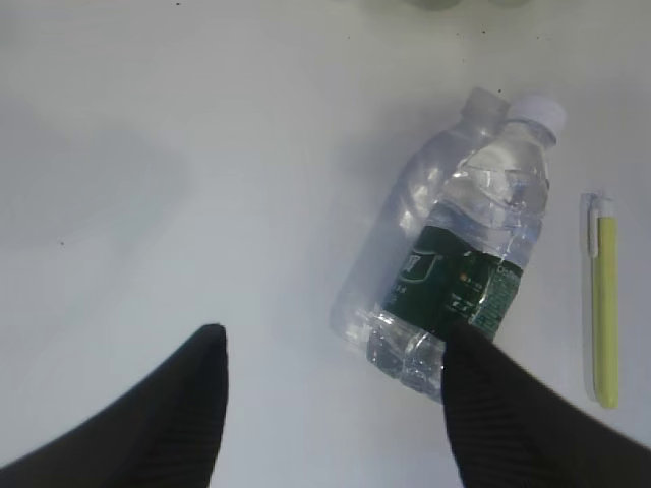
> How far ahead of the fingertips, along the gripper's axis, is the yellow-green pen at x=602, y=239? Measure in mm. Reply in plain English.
The forward distance from the fingertips along the approach axis to the yellow-green pen at x=602, y=239 is 189mm.
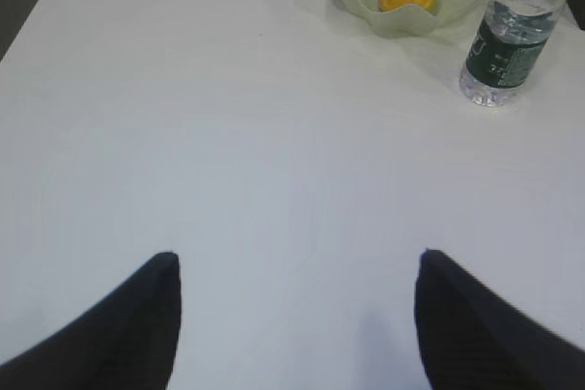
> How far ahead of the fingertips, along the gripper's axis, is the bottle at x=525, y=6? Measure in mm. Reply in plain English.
The forward distance from the fingertips along the approach axis to the bottle at x=525, y=6 is 317mm.
